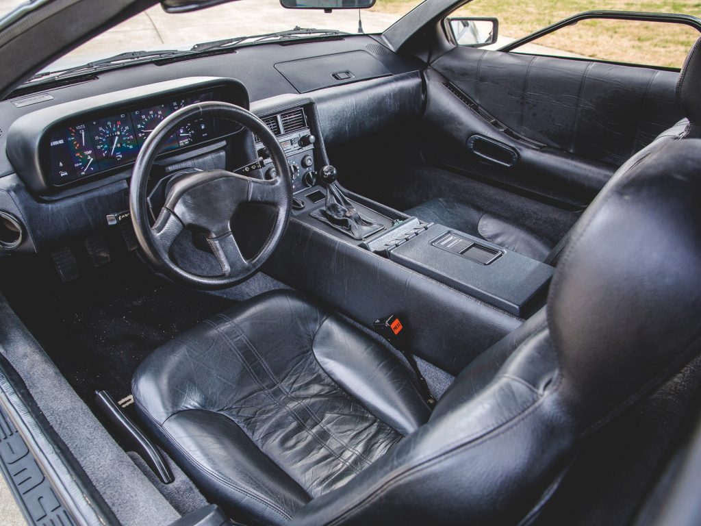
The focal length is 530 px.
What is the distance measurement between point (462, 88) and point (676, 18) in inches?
38.4

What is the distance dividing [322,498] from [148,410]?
0.71 metres

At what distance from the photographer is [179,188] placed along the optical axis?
57.2 inches

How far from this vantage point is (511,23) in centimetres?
302

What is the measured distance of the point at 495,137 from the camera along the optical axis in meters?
2.64

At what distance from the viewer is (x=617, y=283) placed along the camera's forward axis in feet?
1.83

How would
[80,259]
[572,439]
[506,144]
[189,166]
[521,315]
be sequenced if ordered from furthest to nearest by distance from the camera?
[506,144], [80,259], [189,166], [521,315], [572,439]

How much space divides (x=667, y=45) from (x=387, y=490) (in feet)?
8.32

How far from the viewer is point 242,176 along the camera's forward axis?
5.13 ft

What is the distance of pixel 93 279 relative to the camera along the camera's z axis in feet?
7.34

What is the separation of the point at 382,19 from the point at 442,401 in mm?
2777

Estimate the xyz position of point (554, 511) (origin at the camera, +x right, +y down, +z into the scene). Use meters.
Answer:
(0.27, 0.33, 0.69)

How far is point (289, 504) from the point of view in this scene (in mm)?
1146

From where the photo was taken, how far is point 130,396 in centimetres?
195

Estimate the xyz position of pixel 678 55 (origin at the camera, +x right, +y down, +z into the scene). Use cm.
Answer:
(141, -89, 226)

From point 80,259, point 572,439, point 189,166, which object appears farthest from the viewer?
point 80,259

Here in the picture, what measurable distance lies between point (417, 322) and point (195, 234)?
3.27ft

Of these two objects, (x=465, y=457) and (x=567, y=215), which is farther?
(x=567, y=215)

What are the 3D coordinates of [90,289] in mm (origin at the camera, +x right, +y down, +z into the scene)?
(-1109, 112, 2234)

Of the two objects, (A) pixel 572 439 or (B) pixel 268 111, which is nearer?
(A) pixel 572 439

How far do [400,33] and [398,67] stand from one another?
0.19 metres

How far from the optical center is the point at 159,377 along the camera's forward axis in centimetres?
145
